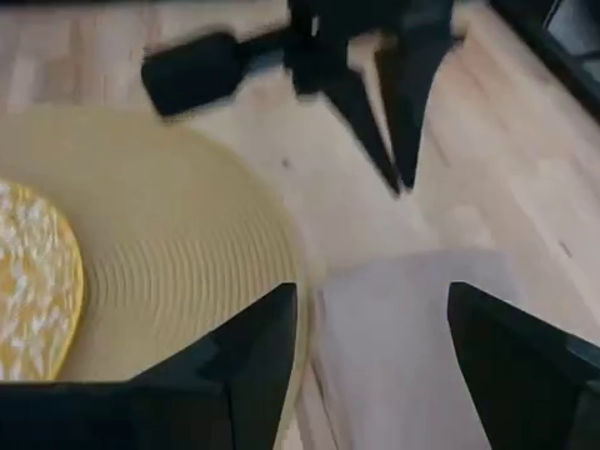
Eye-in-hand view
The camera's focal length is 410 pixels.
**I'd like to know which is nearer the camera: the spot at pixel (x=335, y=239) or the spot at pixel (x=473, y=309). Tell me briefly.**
The spot at pixel (x=473, y=309) is closer.

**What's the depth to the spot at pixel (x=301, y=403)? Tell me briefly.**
The depth is 23.5 cm.

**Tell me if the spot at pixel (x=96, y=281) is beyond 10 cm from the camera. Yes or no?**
Yes.

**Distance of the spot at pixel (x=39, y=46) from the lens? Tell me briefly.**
I'd say 41.4 cm.

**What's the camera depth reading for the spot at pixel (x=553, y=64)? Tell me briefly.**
Around 43.2 cm.

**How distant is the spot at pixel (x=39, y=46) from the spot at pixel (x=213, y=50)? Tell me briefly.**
They're about 35.3 cm apart.

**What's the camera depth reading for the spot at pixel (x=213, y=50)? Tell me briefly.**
That's 15.9 cm.

